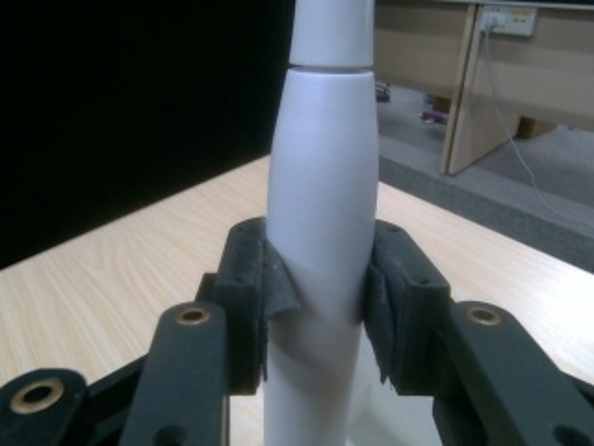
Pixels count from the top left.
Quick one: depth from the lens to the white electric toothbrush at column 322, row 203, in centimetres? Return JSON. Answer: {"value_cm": 8.2}
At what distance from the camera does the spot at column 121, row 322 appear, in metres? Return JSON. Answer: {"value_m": 0.371}
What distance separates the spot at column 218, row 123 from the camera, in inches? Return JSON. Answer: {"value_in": 25.9}
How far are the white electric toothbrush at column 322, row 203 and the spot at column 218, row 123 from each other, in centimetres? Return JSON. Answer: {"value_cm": 61.4}
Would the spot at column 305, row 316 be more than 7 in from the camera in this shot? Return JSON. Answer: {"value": false}
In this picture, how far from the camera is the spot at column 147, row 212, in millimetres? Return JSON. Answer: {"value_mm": 516}
